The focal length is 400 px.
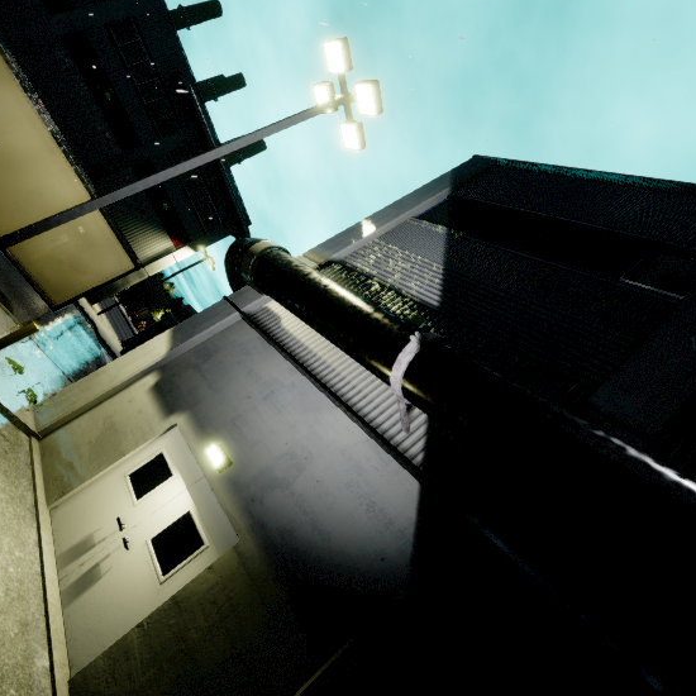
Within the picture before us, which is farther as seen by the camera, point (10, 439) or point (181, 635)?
point (10, 439)

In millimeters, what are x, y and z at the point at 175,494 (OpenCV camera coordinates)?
(-2917, 2449, 6853)

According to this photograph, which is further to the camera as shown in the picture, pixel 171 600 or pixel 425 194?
pixel 425 194

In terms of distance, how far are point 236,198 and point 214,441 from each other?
1207 inches

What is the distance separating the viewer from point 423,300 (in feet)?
29.9

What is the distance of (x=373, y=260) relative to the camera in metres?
10.8

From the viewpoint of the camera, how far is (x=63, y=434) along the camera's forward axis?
8.37m

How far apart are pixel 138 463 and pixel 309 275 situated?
476cm

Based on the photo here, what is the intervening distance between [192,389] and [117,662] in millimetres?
4602

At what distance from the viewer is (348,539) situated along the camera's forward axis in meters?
5.66

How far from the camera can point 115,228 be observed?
1184 cm

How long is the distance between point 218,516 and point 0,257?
16180 mm

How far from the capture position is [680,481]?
3876mm

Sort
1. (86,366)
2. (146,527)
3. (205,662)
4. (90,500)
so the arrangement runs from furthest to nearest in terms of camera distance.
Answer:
1. (86,366)
2. (90,500)
3. (146,527)
4. (205,662)

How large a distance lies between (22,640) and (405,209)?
1202 centimetres

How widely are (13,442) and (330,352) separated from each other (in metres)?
6.25

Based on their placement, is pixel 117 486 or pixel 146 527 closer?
pixel 146 527

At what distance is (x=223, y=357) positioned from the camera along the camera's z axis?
9126 millimetres

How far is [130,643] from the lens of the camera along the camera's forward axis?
5.27 metres

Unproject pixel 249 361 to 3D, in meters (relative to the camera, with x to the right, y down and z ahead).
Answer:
(-2.16, 0.27, 8.84)

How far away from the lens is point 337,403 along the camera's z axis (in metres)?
7.25

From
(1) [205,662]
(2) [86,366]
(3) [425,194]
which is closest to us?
(1) [205,662]

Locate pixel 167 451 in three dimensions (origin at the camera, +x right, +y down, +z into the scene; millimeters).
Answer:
(-3381, 1915, 7572)
